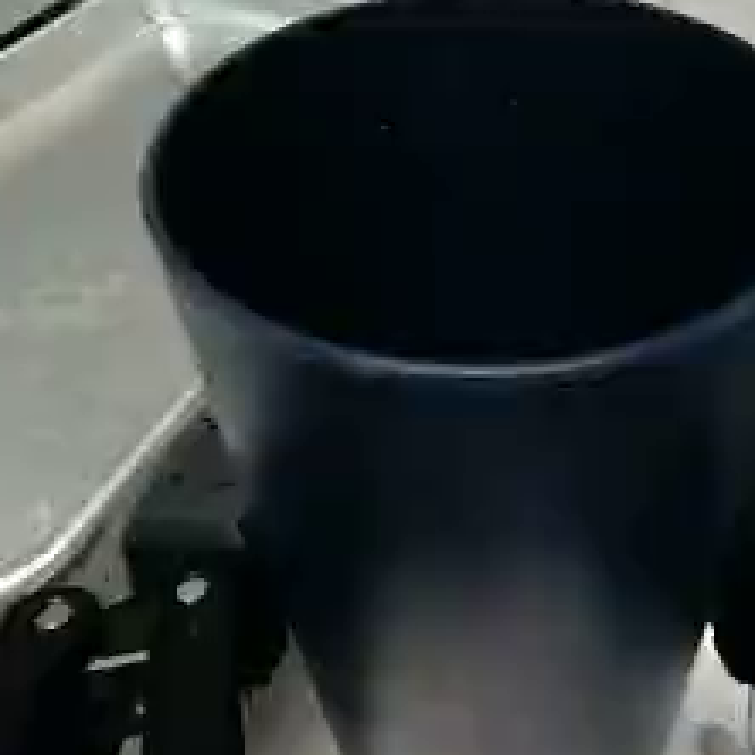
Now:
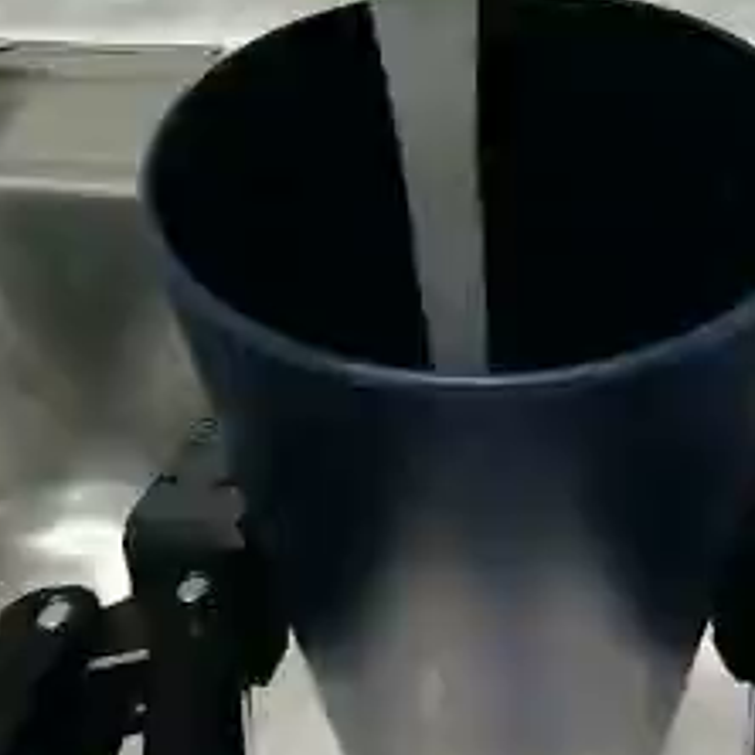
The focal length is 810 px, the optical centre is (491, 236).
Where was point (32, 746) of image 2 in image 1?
on the gripper
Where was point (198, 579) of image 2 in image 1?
on the gripper
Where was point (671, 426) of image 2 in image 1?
on the gripper
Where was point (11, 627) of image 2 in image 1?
on the gripper
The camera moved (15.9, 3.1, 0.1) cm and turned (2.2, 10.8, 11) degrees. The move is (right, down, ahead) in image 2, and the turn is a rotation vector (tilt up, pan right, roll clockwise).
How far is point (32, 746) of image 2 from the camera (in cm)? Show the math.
Same point in image 1: it moves with the camera, so can't triangulate
Depth by eye ≈ 10.3 cm
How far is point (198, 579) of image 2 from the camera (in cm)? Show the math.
Same point in image 1: it moves with the camera, so can't triangulate
Depth by eye ≈ 12.0 cm
